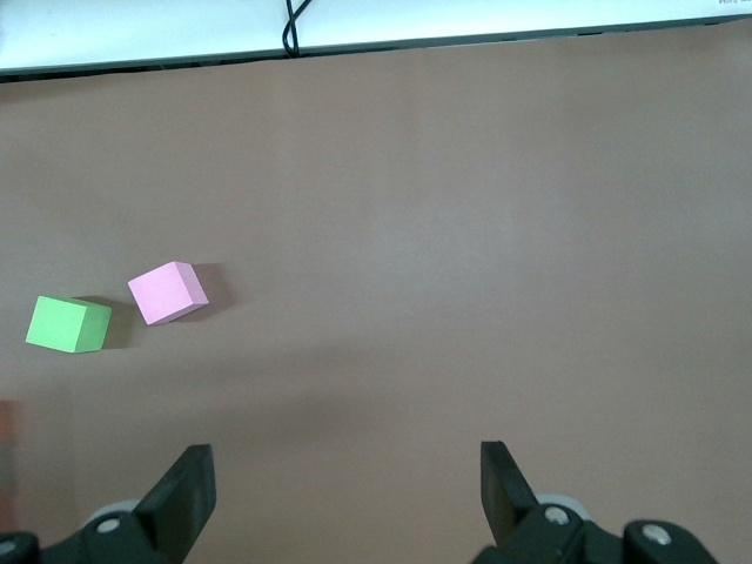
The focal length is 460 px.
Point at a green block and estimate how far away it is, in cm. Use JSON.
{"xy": [66, 323], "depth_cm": 55.3}
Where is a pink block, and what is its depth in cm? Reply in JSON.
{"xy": [168, 293], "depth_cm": 55.8}
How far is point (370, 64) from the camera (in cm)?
63.4
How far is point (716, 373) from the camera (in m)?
0.63
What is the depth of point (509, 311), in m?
0.63
